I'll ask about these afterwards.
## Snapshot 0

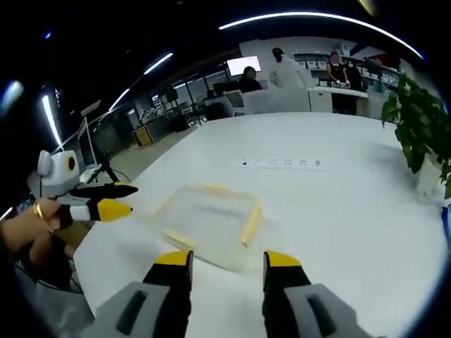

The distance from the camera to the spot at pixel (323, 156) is 0.362 metres.
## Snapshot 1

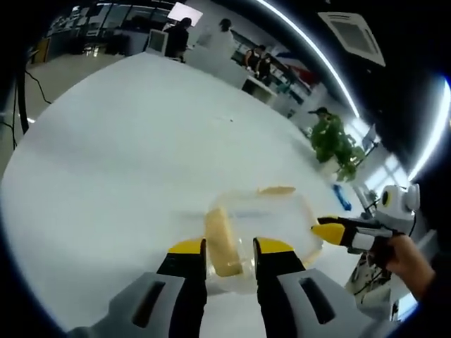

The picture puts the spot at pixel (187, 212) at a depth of 0.192 metres.
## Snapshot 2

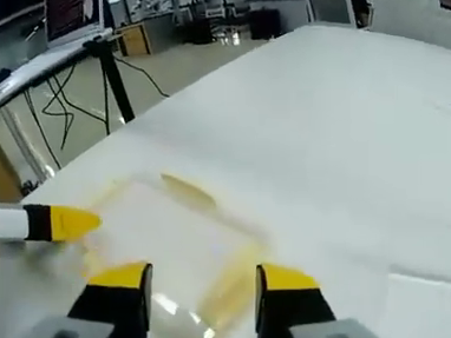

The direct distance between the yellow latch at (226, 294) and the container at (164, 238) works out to 0.072 metres.
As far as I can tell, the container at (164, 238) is 0.198 metres from the camera.
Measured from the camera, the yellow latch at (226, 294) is 0.154 metres away.
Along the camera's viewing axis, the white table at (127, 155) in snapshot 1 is 0.191 metres out.
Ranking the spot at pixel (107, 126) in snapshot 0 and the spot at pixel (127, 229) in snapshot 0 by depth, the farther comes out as the spot at pixel (107, 126) in snapshot 0.
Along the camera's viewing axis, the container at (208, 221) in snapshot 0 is 0.296 metres out.
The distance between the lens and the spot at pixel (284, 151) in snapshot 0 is 0.436 metres.
